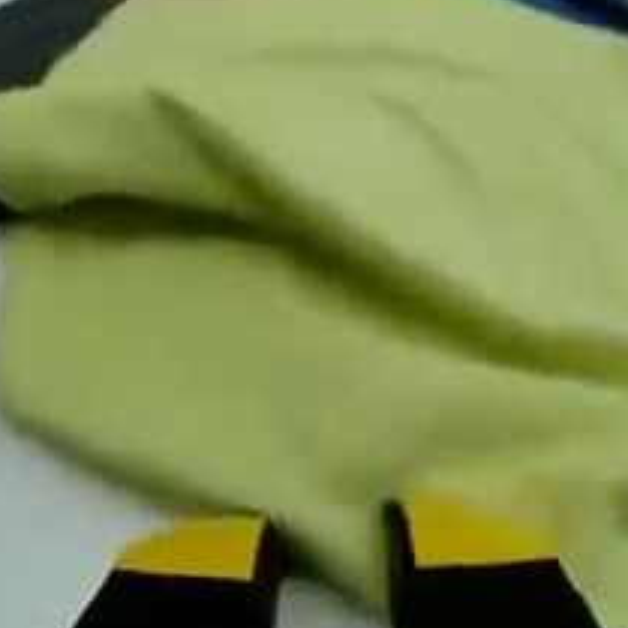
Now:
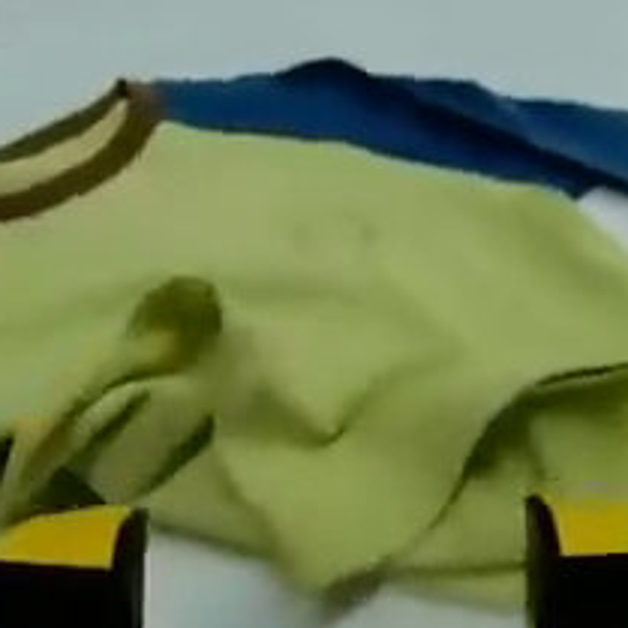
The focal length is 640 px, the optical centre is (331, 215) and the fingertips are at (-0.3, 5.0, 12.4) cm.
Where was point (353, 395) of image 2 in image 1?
[493, 167]
